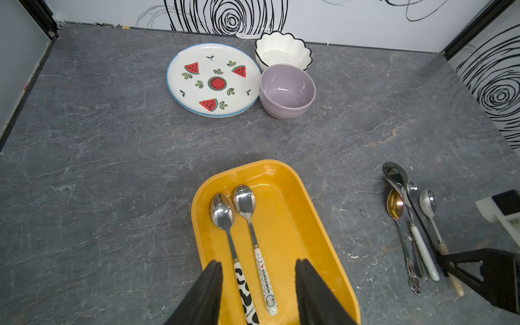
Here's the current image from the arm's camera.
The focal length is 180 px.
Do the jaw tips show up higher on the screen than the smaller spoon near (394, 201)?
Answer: No.
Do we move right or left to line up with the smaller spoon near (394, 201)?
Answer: The answer is right.
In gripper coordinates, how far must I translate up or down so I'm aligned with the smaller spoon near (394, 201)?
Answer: Move 12.6 cm down.
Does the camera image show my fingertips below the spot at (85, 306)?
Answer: No.
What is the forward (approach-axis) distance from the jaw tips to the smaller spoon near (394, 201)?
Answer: The smaller spoon near (394, 201): 21.6 cm.
